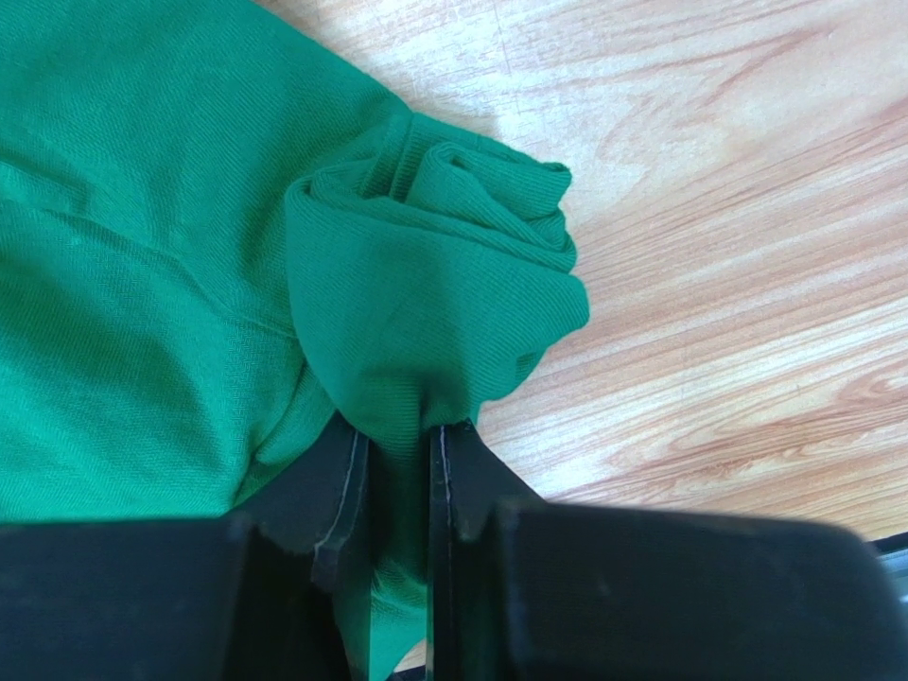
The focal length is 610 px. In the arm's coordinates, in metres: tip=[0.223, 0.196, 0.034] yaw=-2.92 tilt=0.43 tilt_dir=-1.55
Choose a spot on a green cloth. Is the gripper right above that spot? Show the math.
Green cloth: at (160, 249)
Spot straight below the gripper: (395, 408)
Error right in the image ≈ -0.053 m
Error up in the image ≈ 0.038 m
Image right, in the arm's axes = (cos(yaw), sin(yaw)) = (cos(-2.92), sin(-2.92)) = (-0.976, -0.220)
Image up, in the arm's axes = (-sin(yaw), cos(yaw)) = (0.220, -0.976)
Move = error right × image right + error up × image up = -0.053 × (-0.976, -0.220) + 0.038 × (0.220, -0.976) = (0.060, -0.025) m
New position = tip + move = (0.223, 0.196) + (0.060, -0.025) = (0.283, 0.171) m
Distance to move = √(0.060² + (-0.025)²) = 0.065 m
Lined up (within 0.02 m)? 0.065 ≥ 0.02, so no
